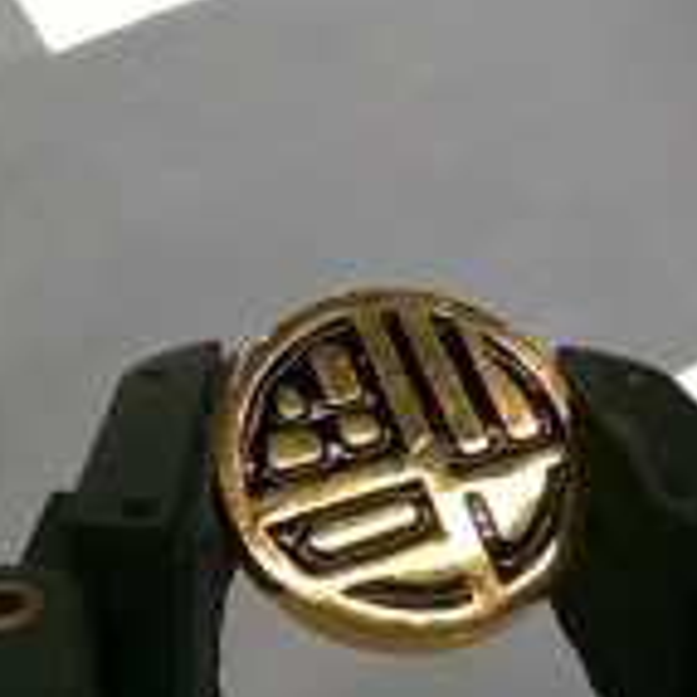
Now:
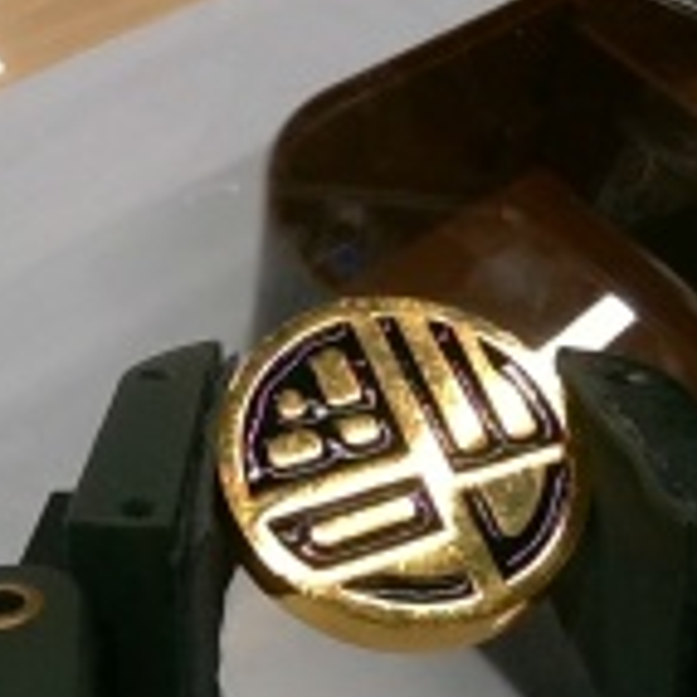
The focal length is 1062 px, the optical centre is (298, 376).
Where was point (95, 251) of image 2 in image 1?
out of view
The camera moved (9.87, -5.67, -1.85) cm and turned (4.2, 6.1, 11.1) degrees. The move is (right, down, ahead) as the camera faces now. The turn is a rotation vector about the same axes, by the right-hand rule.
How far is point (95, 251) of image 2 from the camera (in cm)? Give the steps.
Match in image 1: out of view, so can't triangulate
Depth ≈ 29.6 cm
